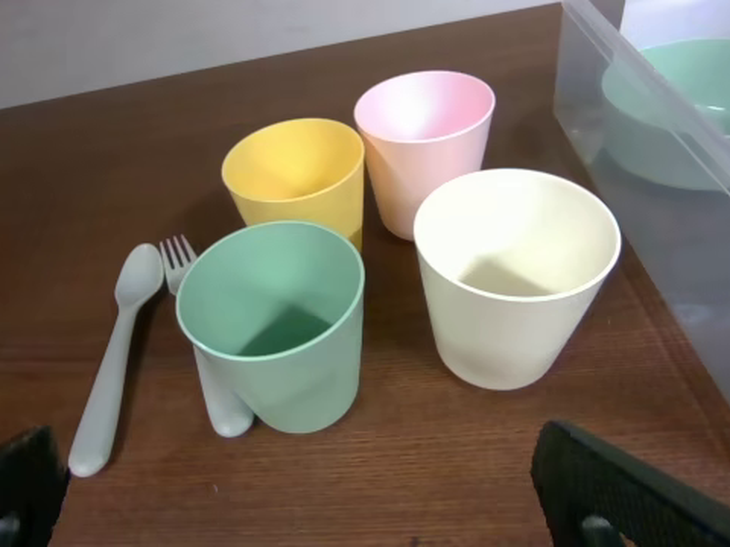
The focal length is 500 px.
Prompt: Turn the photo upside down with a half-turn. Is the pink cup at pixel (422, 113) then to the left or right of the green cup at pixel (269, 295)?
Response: left

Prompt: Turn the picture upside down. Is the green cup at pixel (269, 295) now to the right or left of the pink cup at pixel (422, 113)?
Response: right

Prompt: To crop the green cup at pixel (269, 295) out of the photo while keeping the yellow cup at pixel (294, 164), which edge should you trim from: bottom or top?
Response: bottom

